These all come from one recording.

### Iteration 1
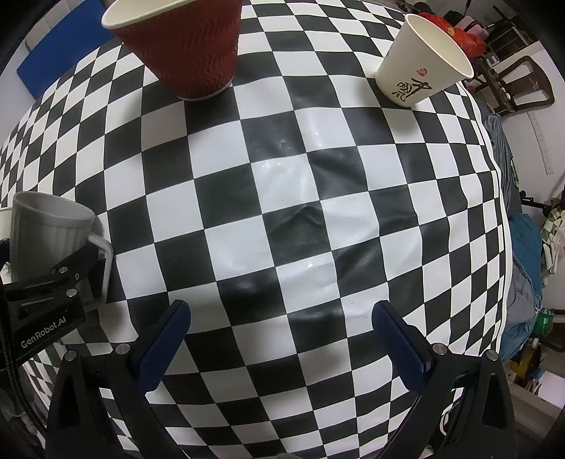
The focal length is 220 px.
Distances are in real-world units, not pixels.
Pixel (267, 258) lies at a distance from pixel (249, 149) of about 3 in.
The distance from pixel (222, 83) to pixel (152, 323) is 8 in.
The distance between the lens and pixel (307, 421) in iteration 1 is 7 in.

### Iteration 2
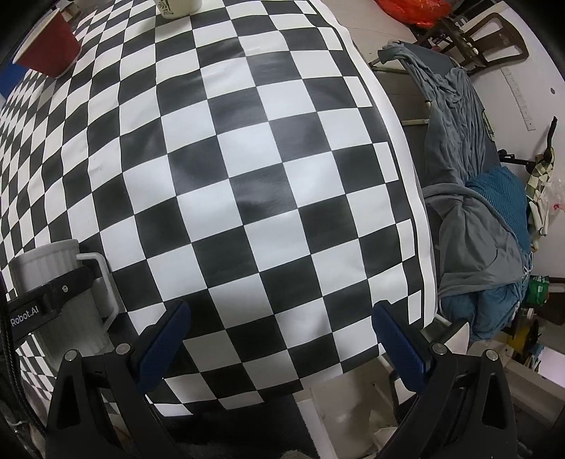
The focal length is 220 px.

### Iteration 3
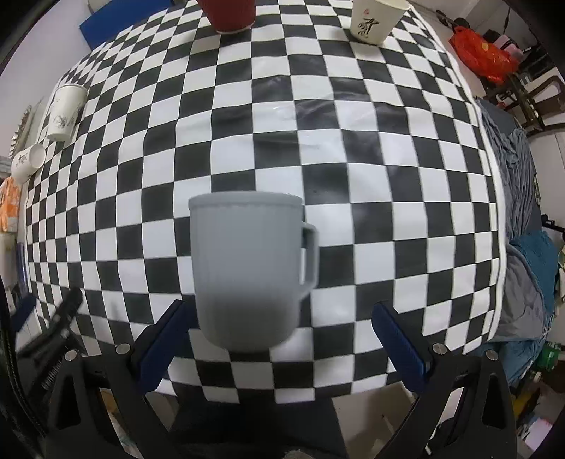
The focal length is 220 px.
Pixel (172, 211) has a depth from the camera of 8 in.

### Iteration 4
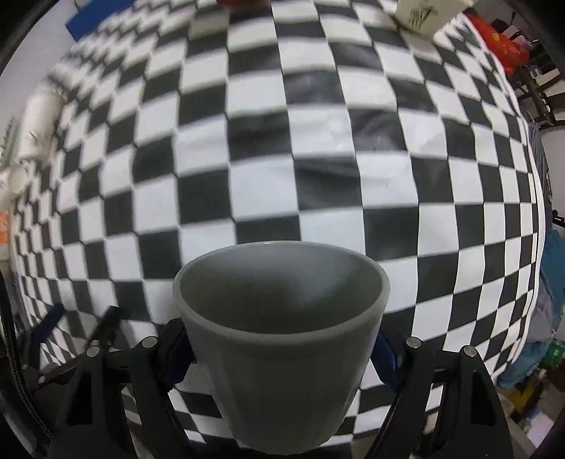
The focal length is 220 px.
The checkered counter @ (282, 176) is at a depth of 6 in.
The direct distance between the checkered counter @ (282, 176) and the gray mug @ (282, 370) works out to 5 in.
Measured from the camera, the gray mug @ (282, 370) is 2 in away.
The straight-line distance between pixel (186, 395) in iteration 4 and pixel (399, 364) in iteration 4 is 8 in.
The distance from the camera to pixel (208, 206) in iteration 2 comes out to 7 in.
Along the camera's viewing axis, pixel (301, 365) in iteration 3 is 8 in out.
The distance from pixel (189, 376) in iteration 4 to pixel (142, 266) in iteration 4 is 4 in.
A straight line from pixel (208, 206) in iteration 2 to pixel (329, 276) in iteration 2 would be 5 in long.
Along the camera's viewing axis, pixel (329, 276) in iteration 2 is 7 in out.
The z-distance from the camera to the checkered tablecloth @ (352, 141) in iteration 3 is 8 in.
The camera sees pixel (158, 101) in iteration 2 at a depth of 6 in.
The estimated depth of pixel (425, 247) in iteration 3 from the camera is 8 in.
